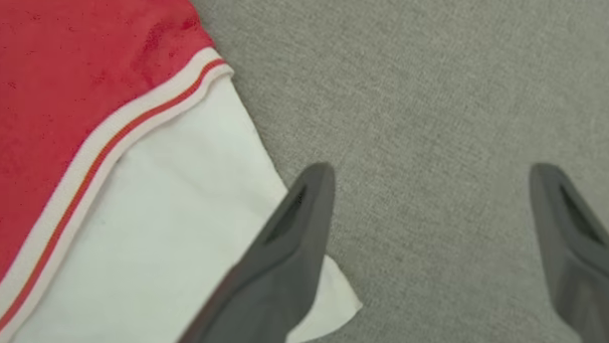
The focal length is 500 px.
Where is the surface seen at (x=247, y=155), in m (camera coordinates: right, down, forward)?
(-0.025, -0.008, 0.234)

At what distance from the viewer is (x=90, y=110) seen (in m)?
0.237

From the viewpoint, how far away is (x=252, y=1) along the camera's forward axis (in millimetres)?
257

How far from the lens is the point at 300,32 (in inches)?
9.98

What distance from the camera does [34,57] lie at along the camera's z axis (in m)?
0.244

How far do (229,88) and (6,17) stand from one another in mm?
103

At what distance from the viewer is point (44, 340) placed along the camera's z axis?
0.224 meters

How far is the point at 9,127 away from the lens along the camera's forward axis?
0.237m

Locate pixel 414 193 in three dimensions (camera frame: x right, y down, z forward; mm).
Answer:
(54, 11, 237)

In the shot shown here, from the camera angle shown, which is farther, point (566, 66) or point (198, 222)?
point (566, 66)

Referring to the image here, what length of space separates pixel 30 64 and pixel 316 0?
0.132m

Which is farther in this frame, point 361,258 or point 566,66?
point 566,66

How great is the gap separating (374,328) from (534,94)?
0.152 meters

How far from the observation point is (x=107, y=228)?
229mm

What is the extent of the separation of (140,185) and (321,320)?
9.7cm

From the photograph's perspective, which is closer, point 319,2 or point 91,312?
point 91,312

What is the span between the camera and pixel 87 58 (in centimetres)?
24.3

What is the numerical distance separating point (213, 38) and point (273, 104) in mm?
44

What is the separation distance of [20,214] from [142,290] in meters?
0.058

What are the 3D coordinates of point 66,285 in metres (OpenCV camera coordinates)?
(-0.095, 0.046, 0.227)

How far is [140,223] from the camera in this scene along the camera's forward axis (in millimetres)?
229
